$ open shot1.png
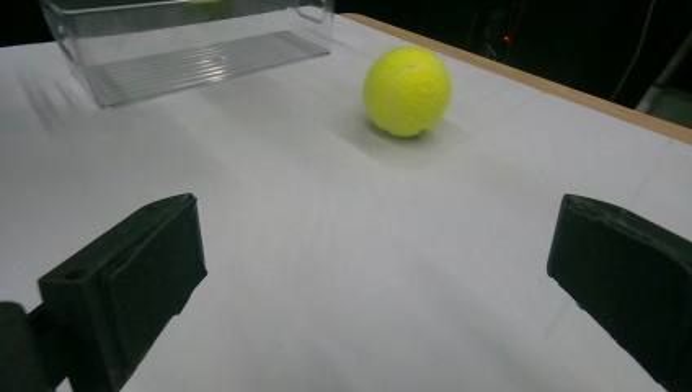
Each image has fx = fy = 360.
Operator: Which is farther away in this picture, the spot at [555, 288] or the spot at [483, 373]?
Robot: The spot at [555, 288].
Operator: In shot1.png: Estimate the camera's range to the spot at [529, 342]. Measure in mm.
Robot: 158 mm.
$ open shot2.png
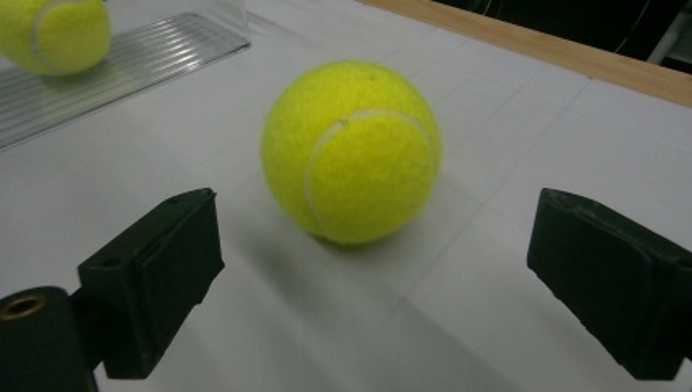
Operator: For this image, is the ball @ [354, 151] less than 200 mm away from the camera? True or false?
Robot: True.
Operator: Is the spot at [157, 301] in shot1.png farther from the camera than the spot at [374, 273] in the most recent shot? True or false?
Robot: False.
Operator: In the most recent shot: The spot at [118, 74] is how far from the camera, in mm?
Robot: 239 mm.
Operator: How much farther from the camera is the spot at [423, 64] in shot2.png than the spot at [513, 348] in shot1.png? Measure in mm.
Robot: 93 mm.
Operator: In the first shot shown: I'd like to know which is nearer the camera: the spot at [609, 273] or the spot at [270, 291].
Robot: The spot at [609, 273].
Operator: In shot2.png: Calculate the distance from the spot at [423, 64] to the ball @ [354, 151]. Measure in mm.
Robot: 171 mm.
